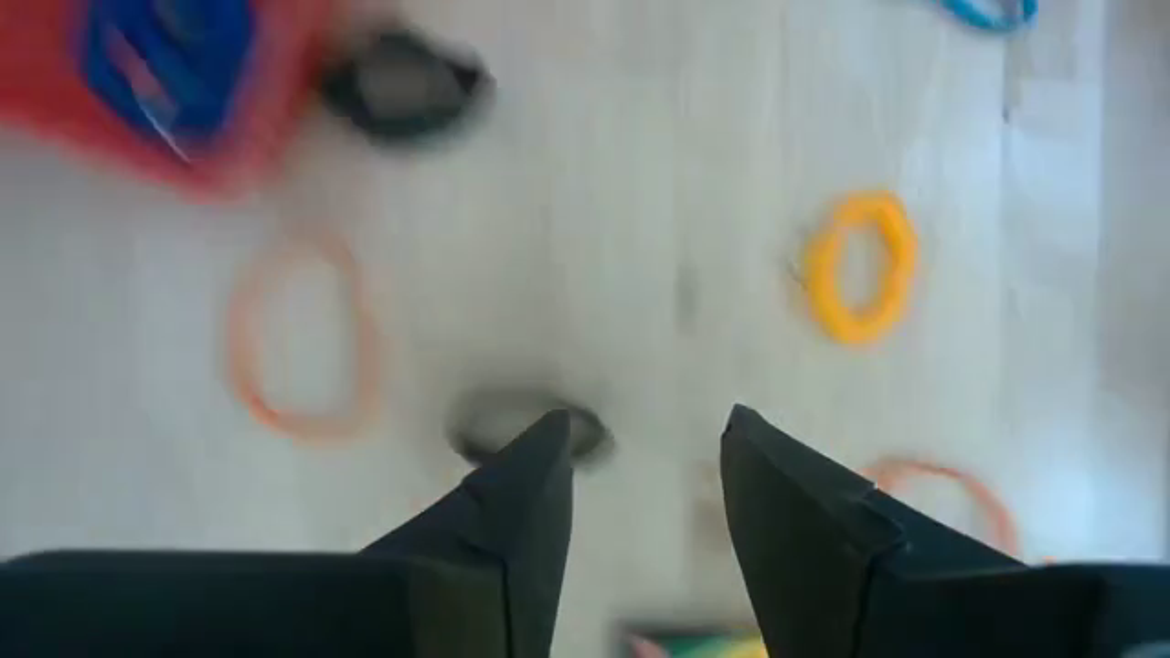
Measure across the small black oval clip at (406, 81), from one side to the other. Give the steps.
Physical span ≈ 3.5 cm
Edge pixels: (369, 136), (432, 46)
Span in the image = √((432 − 369)² + (136 − 46)²) = 110 px
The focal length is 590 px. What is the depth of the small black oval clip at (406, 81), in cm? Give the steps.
Depth = focal length × physical span ÷ span in the image = 590 × 3.5 ÷ 110 = 18.8 cm
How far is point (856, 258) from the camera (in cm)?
23.3
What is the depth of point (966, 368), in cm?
24.6
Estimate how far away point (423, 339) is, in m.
0.210
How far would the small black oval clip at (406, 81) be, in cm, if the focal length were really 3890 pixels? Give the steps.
Depth = focal length × physical span ÷ span in the image = 3890 × 3.5 ÷ 110 = 123.8 cm
